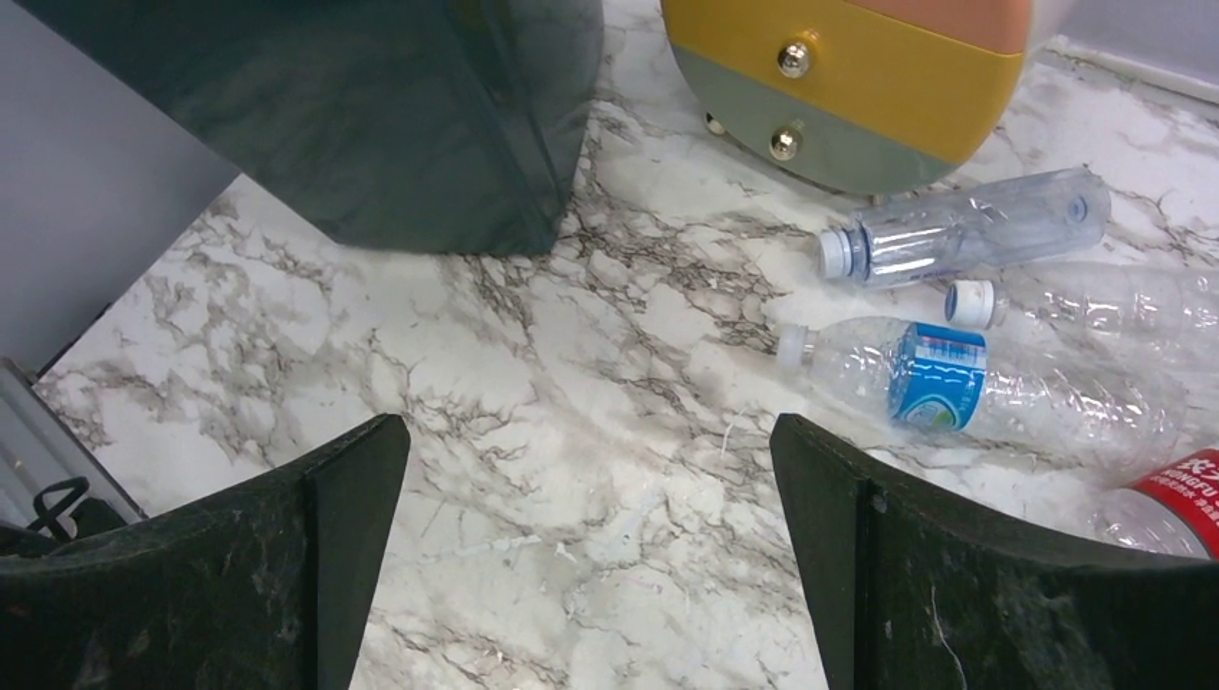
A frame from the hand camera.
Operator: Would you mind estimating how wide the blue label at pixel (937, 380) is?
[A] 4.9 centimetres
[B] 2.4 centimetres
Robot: [A]
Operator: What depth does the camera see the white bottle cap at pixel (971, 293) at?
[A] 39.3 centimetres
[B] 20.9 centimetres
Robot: [A]
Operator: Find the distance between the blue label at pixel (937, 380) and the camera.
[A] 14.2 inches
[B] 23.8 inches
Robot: [A]
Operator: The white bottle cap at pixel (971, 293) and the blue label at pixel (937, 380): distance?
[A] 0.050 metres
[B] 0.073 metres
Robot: [B]
